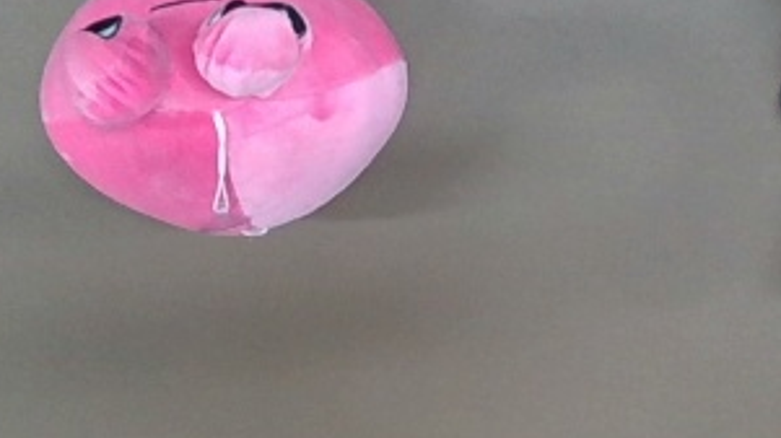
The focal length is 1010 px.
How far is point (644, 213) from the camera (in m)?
0.62
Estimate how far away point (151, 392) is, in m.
0.66
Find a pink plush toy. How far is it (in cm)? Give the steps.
Pixel: (219, 92)
Edge pixels: (74, 16), (367, 162)
Apparent size = sqrt((367 - 74)^2 + (162 - 16)^2) = 327 px
Real size ≈ 16.1 cm
Distance from the camera = focal length * real size / apparent size = 1010 * 16.1 / 327 = 49.7 cm
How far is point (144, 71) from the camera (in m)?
0.43
